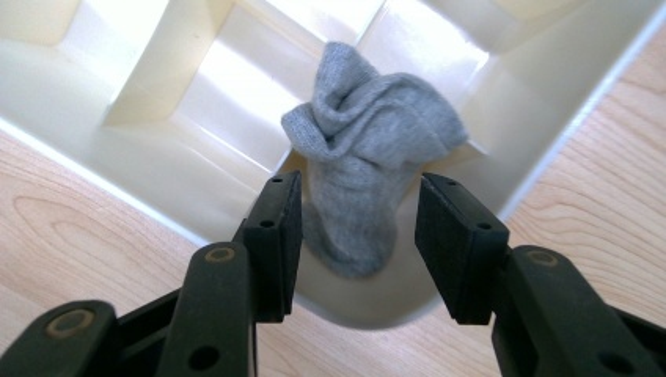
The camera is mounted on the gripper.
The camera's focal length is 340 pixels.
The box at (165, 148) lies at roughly 13.0 cm from the camera.
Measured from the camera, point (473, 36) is 15.2 cm away.
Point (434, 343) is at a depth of 18.7 cm.
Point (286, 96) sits 15.7 cm from the camera.
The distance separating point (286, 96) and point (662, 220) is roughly 19.9 cm.
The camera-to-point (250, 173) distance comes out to 15.8 cm.
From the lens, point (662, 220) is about 17.3 cm away.
